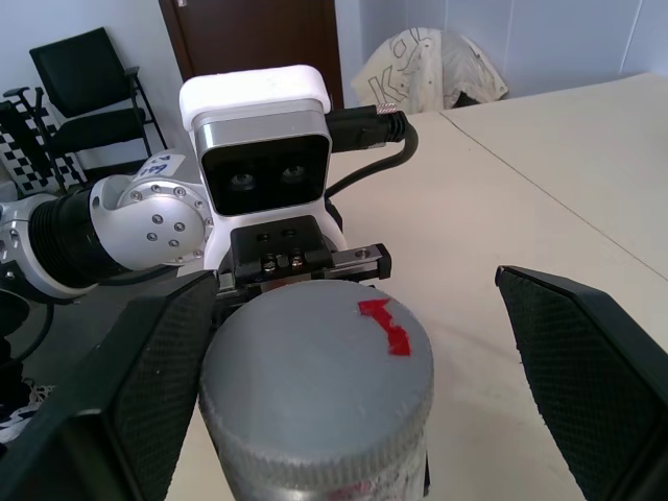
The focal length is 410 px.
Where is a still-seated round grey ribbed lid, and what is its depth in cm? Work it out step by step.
Position in the image: (309, 402)
Edge pixels: (200, 384), (432, 384)
Size in pixels = 432 - 200 = 232 px
Actual size ~ 4.3 cm
Depth = focal length * actual size / size in pixels = 410 * 4.3 / 232 = 7.6 cm
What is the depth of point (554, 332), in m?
0.077
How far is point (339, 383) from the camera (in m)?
0.075
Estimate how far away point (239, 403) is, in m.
0.075
